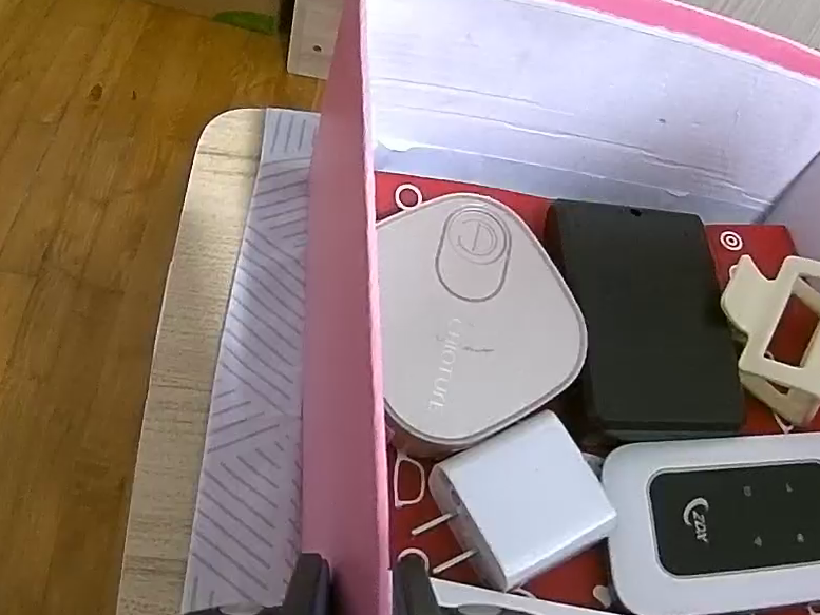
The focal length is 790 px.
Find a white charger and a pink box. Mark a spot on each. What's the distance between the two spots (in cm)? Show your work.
White charger: pixel (522, 499), depth ~ 22.6 cm
Pink box: pixel (470, 66), depth ~ 24.7 cm
Gap across the image ~ 14.1 cm
Depth gap = 24.7 - 22.6 = 2.1 cm
Straight-line distance = sqrt(gap across the image**2 + depth gap**2) = sqrt(14.1**2 + 2.1**2) = 14.3 cm
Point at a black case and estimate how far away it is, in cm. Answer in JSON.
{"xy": [658, 376], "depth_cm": 24.7}
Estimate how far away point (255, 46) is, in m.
1.305
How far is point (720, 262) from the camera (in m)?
0.287
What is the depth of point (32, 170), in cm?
112.7
